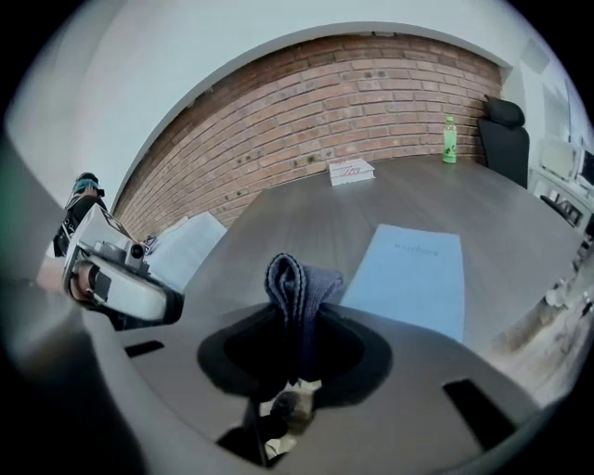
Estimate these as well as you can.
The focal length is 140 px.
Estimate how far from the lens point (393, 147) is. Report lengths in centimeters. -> 56.9 centimeters.
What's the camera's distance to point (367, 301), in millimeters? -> 155 millimeters.
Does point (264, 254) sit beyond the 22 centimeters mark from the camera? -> Yes.
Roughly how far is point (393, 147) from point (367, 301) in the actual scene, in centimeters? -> 79.8 centimeters.
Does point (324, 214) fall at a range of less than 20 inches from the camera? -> Yes.
